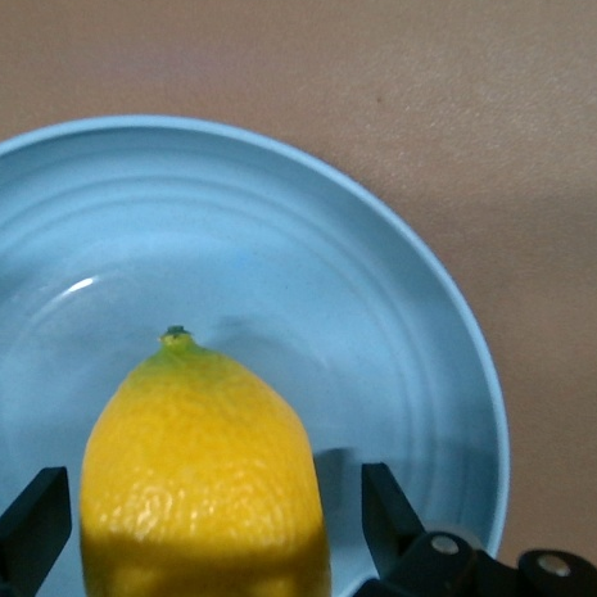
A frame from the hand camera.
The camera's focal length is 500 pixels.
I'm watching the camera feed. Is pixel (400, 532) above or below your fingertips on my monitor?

below

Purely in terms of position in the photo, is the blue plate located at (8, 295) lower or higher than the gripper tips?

higher

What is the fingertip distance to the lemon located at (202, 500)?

0.069 m

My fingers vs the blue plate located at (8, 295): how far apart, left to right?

0.059 m to the left

